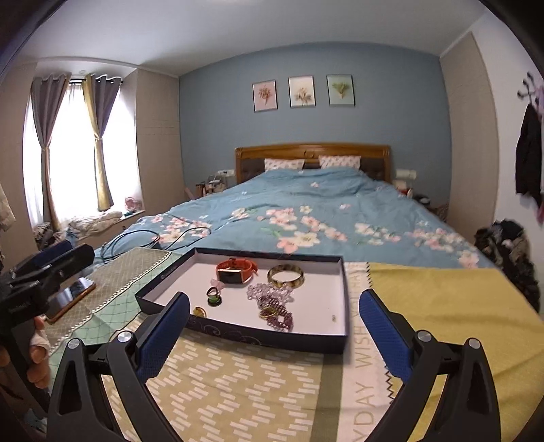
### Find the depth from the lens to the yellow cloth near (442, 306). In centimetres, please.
22.5 centimeters

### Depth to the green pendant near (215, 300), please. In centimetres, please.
29.3 centimeters

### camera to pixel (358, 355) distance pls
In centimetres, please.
19.0 centimeters

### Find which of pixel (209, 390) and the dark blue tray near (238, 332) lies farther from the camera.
The dark blue tray near (238, 332)

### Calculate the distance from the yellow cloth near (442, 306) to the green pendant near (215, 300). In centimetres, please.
35.0 centimeters

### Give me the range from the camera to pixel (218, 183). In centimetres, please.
262.3 centimeters

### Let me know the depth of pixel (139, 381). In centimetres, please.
4.1 centimeters

